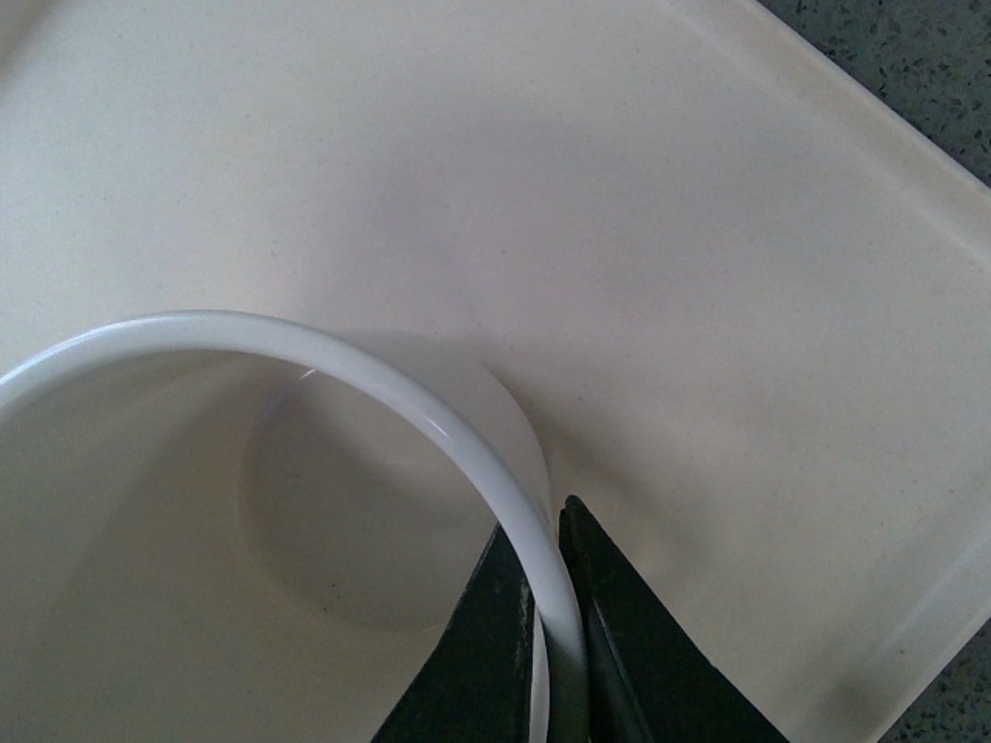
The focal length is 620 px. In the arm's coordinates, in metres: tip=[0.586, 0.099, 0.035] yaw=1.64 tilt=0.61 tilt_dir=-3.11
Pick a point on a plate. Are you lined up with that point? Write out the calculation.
Plate: at (717, 267)
Spot straight below the gripper: (517, 484)
Error right in the image ≈ 0.052 m
Error up in the image ≈ 0.059 m
Image right, in the arm's axes = (cos(yaw), sin(yaw)) = (cos(1.64), sin(1.64)) = (-0.069, 0.998)
Image up, in the arm's axes = (-sin(yaw), cos(yaw)) = (-0.998, -0.069)
Move = error right × image right + error up × image up = 0.052 × (-0.069, 0.998) + 0.059 × (-0.998, -0.069) = (-0.062, 0.048) m
Target = tip + move = (0.586, 0.099) + (-0.062, 0.048) = (0.524, 0.147) m
Length of the move = √((-0.062)² + 0.048²) = 0.078 m
Lined up (within 0.02 m)? 0.078 ≥ 0.02, so no
